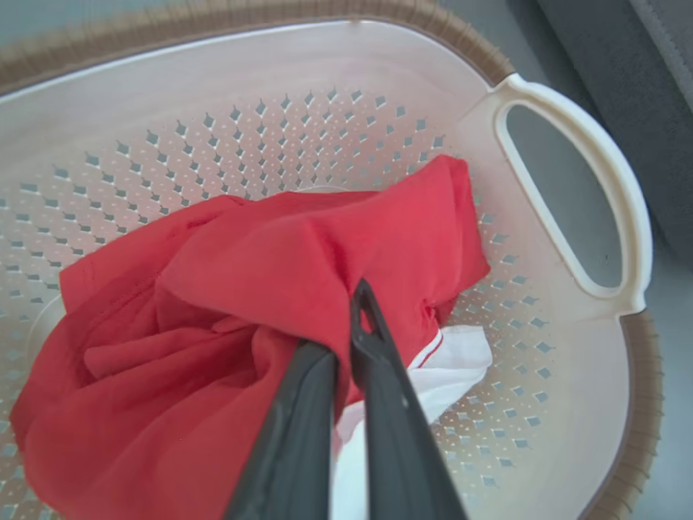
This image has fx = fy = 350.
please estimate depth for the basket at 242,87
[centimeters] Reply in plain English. Along the camera's viewing axis, the basket at 242,87 is 16.9 cm out.
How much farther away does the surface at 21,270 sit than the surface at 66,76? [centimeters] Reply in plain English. Relative to the camera, the surface at 21,270 is deeper than the surface at 66,76 by 5.6 cm.
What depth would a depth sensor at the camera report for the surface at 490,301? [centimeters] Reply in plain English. The distance between the lens and the surface at 490,301 is 20.6 cm.
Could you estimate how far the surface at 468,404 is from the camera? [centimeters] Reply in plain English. The surface at 468,404 sits 19.8 cm from the camera.
